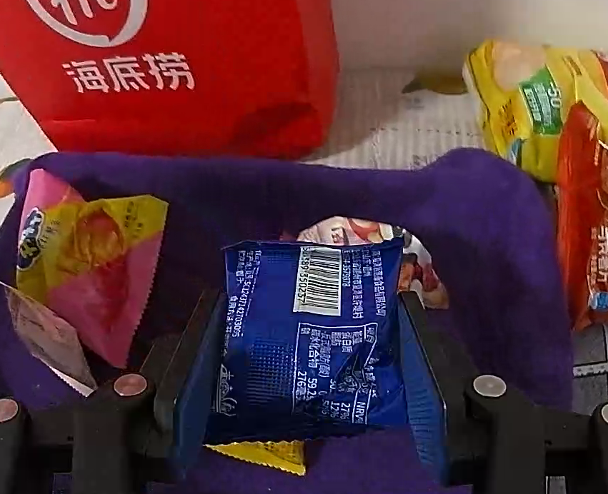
Depth check: which is nearer the camera, pixel (217,42) or pixel (551,428)? Answer in a sentence. -> Comparing pixel (217,42) and pixel (551,428), the smaller distance from the camera belongs to pixel (551,428).
I'm trying to figure out if pixel (26,26) or pixel (68,118) is closer to the camera. Which? Answer in a sentence. -> Comparing pixel (26,26) and pixel (68,118), the smaller distance from the camera belongs to pixel (26,26).
Could you work out the distance between pixel (475,298) and pixel (217,42)? Answer in a sentence. -> Pixel (217,42) lies at a distance from pixel (475,298) of about 188 millimeters.
When you look at this photo, can you tell me which of the two, pixel (555,291) or pixel (475,298), is positioned farther away from the camera that took it? Answer in a sentence. -> Of pixel (555,291) and pixel (475,298), the more distant from the viewpoint is pixel (475,298).
How far from the camera would you say pixel (376,177) is? Answer in a sentence. -> Pixel (376,177) has a depth from the camera of 239 millimeters.
